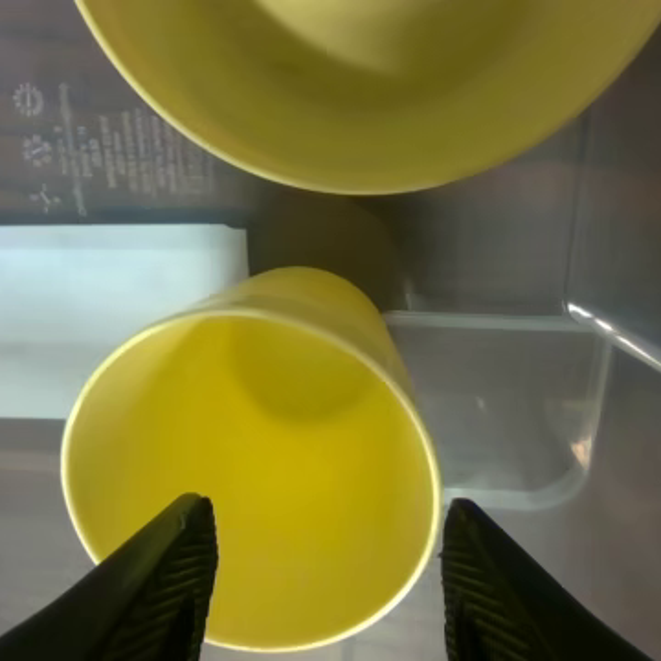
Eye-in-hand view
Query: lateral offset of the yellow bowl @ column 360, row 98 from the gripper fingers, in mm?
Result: 10 millimeters right.
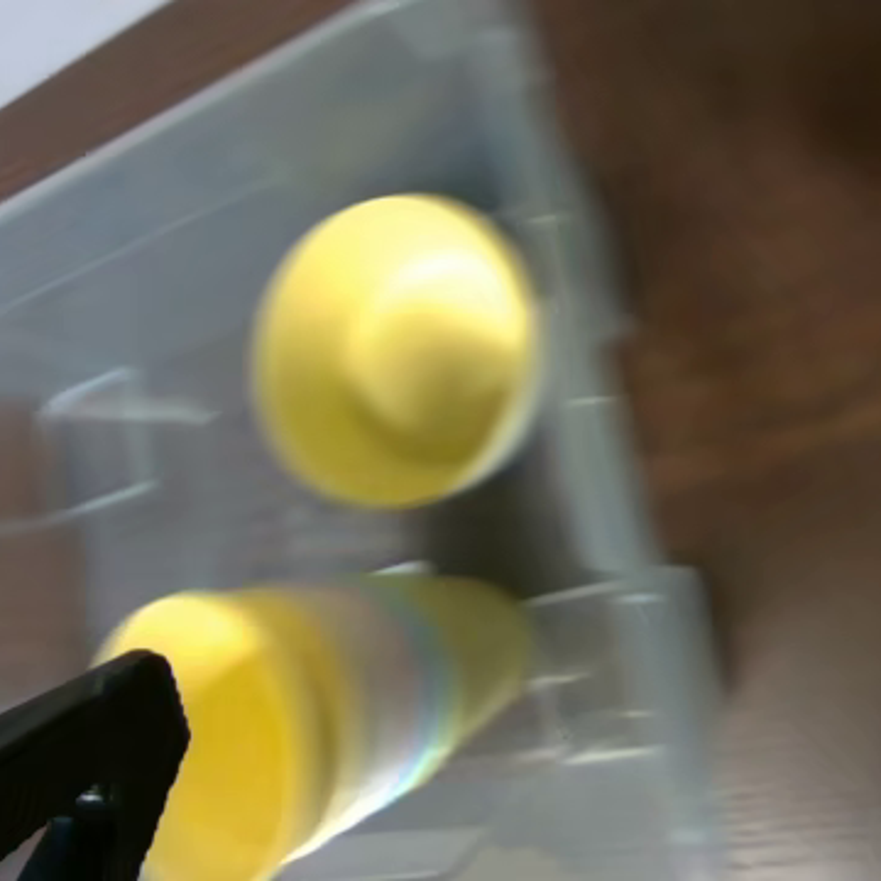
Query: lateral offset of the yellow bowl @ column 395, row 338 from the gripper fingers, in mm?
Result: 68 millimeters left.
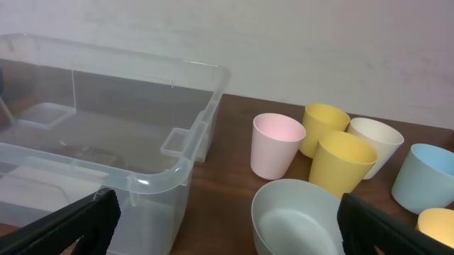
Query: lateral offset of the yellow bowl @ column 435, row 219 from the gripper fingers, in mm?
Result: 252 millimeters right.
